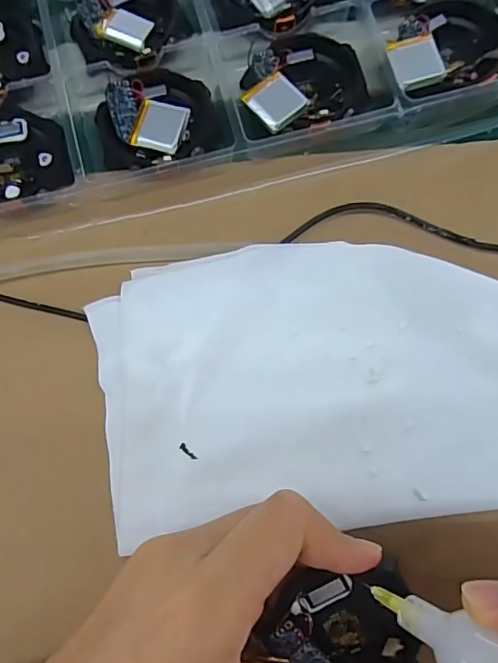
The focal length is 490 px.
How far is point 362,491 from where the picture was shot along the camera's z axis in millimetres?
187

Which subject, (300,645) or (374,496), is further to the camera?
(374,496)

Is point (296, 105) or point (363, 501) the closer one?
point (363, 501)

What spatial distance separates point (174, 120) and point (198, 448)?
0.142 m

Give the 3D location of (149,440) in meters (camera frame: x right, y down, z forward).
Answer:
(-0.040, 0.045, 0.189)

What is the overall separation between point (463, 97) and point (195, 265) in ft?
0.455

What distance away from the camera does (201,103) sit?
237 mm

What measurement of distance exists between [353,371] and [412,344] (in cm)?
2.6

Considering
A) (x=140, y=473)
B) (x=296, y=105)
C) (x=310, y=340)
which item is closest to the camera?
(x=140, y=473)

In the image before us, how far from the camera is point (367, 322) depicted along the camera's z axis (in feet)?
0.682

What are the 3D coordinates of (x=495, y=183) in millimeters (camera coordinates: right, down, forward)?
(107, -63, 232)

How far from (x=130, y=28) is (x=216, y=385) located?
170 mm

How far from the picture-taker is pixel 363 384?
20.1 centimetres

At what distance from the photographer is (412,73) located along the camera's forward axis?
234 mm

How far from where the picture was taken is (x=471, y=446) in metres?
0.192

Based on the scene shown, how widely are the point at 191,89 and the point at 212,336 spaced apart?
11.9 cm

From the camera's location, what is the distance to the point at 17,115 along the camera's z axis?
0.233 m

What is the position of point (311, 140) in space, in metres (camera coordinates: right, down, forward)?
(0.027, -0.084, 0.232)

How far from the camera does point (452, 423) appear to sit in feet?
0.644

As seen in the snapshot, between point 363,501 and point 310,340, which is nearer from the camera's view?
point 363,501

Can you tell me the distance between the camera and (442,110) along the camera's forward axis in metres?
0.231

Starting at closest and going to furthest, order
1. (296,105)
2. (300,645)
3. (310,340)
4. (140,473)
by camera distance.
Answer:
(300,645) < (140,473) < (310,340) < (296,105)
